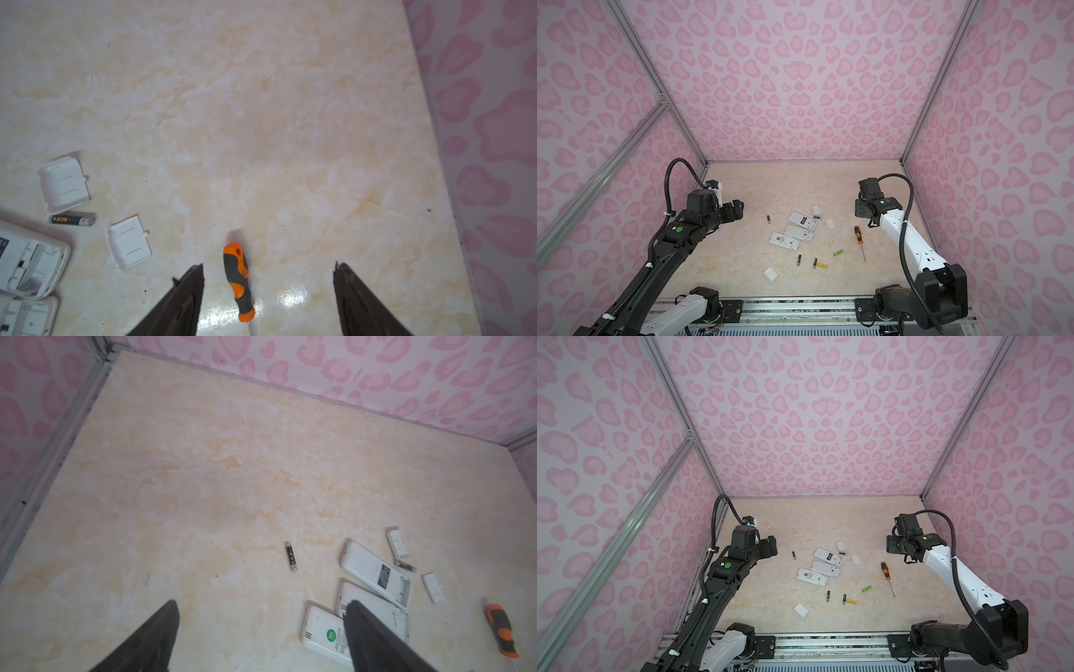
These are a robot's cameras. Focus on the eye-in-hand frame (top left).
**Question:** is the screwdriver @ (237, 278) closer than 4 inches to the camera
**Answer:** no

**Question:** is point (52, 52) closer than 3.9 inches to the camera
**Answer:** no

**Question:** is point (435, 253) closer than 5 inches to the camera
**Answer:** no

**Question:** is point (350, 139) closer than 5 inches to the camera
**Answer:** no

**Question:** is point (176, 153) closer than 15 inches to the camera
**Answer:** yes

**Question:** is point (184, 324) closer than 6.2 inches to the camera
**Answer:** yes

